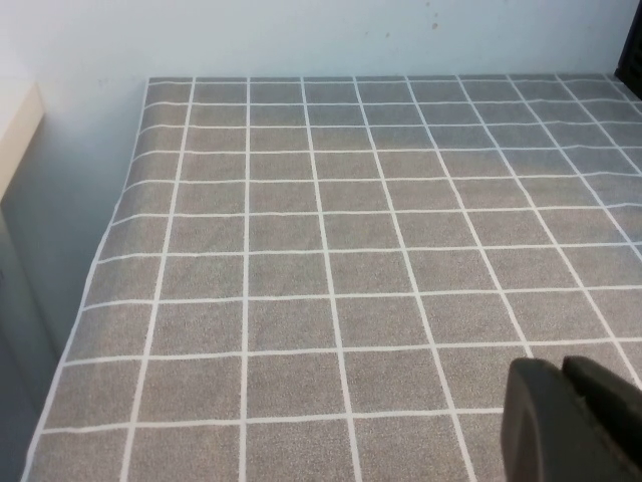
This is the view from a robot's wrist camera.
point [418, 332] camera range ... 332 millimetres
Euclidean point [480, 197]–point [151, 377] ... 260 millimetres
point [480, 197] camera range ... 435 millimetres
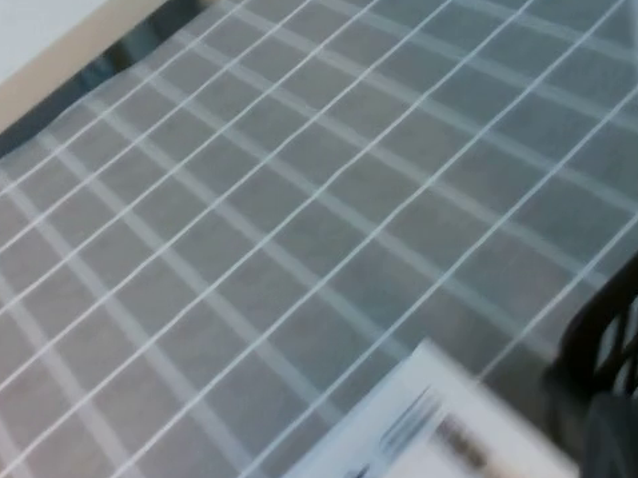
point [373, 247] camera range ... 389 millimetres
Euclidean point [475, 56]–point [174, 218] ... 186 millimetres
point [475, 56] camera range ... 439 millimetres
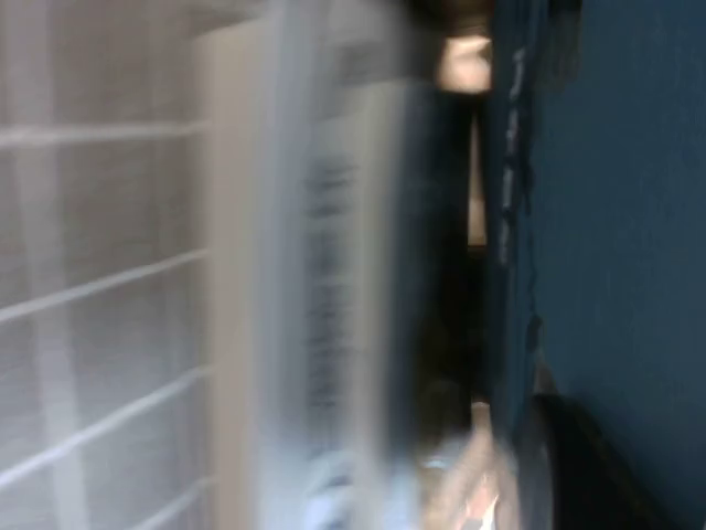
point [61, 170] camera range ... 197 millimetres
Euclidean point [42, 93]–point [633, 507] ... 183 millimetres
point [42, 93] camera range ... 191 millimetres
